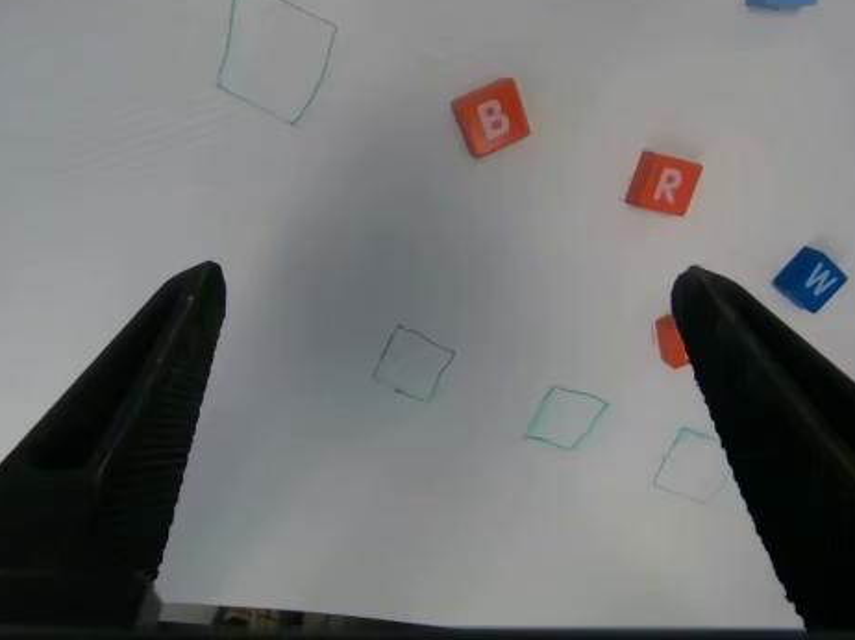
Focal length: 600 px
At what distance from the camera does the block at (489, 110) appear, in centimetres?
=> 28.9cm.
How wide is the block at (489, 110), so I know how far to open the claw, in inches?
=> I'd estimate 1.2in.
